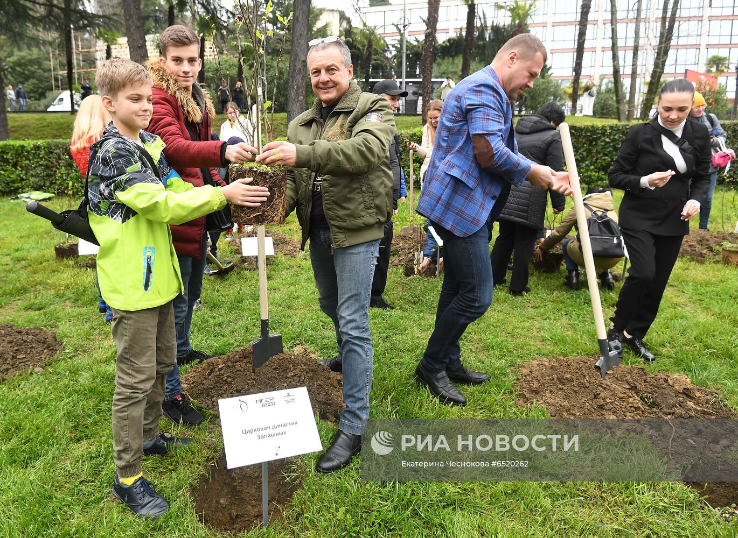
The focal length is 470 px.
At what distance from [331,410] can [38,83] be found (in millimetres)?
44804

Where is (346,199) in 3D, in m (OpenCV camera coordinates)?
(-0.11, -0.35, 2.41)

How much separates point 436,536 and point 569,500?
72 cm

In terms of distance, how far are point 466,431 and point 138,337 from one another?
187 centimetres

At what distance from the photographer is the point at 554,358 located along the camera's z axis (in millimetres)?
3775

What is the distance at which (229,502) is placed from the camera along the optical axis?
2.37m

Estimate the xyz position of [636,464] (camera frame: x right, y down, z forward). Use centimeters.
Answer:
(145, 106, 257)

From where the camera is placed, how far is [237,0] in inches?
94.6

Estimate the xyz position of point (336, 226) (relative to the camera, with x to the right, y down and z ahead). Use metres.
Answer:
(-0.16, -0.22, 2.44)

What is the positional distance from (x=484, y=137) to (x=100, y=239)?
2028 millimetres

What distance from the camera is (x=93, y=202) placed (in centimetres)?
208

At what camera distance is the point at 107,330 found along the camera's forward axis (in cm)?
433

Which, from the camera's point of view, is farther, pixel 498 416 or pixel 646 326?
pixel 646 326

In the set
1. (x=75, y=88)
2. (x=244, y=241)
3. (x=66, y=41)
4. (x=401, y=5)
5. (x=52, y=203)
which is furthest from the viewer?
(x=401, y=5)

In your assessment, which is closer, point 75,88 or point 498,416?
point 498,416

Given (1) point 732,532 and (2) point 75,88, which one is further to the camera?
(2) point 75,88

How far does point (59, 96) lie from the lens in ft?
104

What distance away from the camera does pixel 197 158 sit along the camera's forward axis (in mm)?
2412

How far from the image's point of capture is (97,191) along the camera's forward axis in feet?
6.77

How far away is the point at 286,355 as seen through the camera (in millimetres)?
3424

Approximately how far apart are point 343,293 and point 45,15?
1962 cm

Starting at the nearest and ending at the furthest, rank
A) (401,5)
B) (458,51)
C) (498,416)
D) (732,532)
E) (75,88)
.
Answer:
(732,532) < (498,416) < (75,88) < (458,51) < (401,5)

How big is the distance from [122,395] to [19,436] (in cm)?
114
